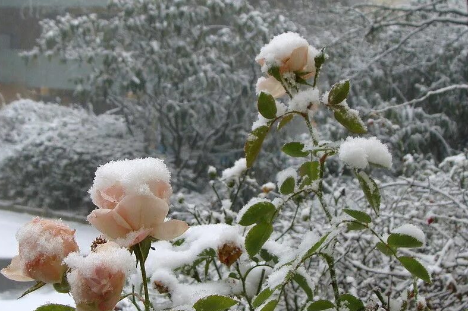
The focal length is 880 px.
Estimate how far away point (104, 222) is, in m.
0.661
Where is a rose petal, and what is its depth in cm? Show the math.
Position in the image: (142, 210)
Edges: (115, 210), (167, 211)
Size in the image = √((167 - 115)² + (211 - 210)²) = 52 px
Physical size ≈ 4.0 cm
Depth = focal length × physical size / size in the image = 880 × 4.0 / 52 = 67.7 cm
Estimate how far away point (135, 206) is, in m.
0.664
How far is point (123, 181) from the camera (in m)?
0.677
